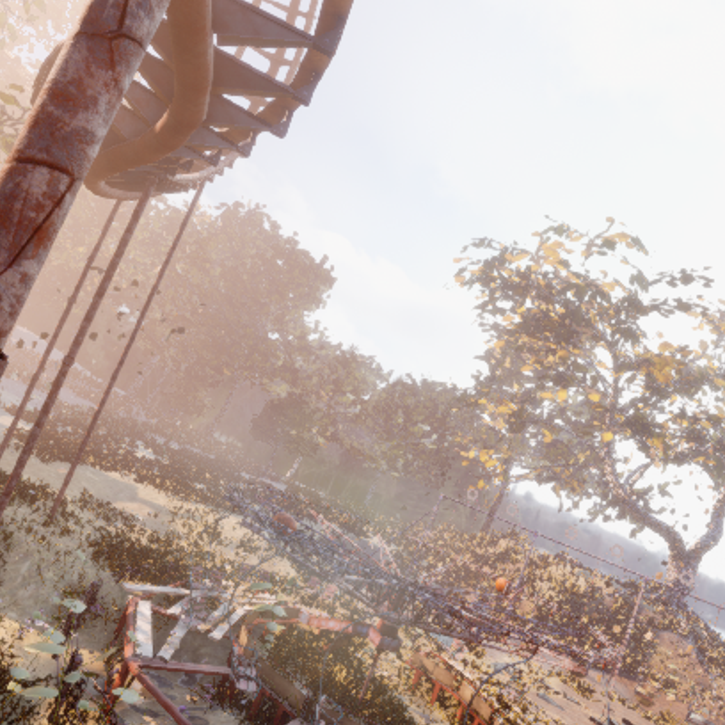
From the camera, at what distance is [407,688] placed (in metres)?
16.1

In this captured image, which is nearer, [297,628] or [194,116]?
[194,116]

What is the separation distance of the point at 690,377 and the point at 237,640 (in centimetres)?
4010

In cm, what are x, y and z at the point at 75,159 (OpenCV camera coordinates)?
(-68, -47, 138)

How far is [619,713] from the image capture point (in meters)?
24.3

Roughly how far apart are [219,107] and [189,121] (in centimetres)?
77

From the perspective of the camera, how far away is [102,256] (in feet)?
222

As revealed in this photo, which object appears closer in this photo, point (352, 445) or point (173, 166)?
point (173, 166)

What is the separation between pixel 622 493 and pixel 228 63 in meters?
42.5

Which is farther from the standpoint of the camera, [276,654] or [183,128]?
[276,654]

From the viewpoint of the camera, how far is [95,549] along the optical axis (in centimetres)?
1621

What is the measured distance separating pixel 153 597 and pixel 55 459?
44.7 ft

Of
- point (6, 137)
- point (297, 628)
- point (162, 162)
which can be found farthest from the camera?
point (6, 137)

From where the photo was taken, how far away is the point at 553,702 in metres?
21.7

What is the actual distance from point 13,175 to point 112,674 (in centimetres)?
1309

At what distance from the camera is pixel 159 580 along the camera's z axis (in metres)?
16.0

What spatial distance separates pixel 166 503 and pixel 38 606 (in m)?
13.5

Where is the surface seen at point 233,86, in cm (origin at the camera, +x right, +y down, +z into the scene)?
(-132, -280, 606)

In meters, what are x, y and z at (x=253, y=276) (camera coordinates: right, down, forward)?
(-13.07, -9.99, 69.06)

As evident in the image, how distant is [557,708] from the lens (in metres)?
21.4

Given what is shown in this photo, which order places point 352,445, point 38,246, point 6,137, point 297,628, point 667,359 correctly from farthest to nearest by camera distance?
point 352,445
point 667,359
point 6,137
point 297,628
point 38,246

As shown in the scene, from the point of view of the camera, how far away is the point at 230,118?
23.0ft

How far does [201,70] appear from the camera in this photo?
209 inches
